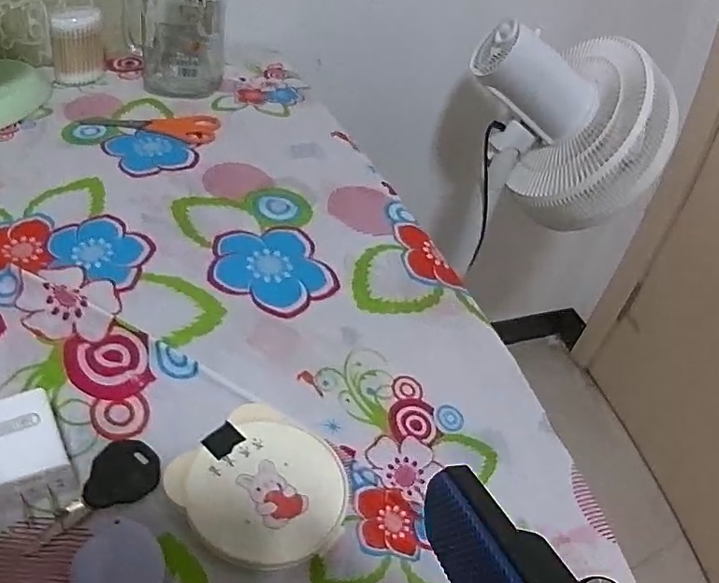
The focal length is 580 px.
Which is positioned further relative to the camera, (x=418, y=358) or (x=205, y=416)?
(x=418, y=358)

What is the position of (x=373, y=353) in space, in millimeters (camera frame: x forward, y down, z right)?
(322, 34, 8)

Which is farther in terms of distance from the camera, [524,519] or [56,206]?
[56,206]

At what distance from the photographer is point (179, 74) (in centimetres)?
49.8

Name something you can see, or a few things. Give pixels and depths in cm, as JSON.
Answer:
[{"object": "black car key", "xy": [122, 473], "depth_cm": 22.9}, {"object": "cream round case", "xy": [260, 494], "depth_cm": 23.5}, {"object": "grey-purple dome", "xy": [117, 573], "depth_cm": 19.6}, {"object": "white charger", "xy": [21, 443], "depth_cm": 20.5}]

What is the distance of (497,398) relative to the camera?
31.7 cm

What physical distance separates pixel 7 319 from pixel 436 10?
672mm

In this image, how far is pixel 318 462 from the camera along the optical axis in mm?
254

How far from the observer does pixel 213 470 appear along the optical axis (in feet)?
0.78

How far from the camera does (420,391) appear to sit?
0.31 m

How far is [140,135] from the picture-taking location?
1.486 ft

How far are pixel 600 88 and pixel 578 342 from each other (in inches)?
34.60

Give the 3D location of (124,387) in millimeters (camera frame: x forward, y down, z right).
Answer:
(266, 48, -115)

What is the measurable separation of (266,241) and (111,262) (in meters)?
0.10

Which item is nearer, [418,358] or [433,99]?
[418,358]

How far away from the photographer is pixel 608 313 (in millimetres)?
1324

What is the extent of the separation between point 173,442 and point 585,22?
2.937 ft

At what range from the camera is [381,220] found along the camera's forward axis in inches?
16.62
